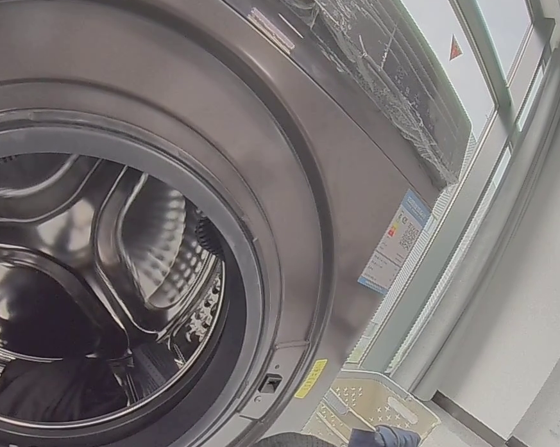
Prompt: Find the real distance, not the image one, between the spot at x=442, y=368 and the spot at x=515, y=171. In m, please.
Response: 1.412

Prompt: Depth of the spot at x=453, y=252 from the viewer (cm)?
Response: 189.9

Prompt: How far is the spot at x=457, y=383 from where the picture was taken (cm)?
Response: 192.4

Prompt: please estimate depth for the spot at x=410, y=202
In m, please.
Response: 0.335

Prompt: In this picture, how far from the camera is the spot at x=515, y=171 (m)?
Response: 1.923

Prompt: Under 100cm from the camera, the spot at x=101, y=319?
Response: yes

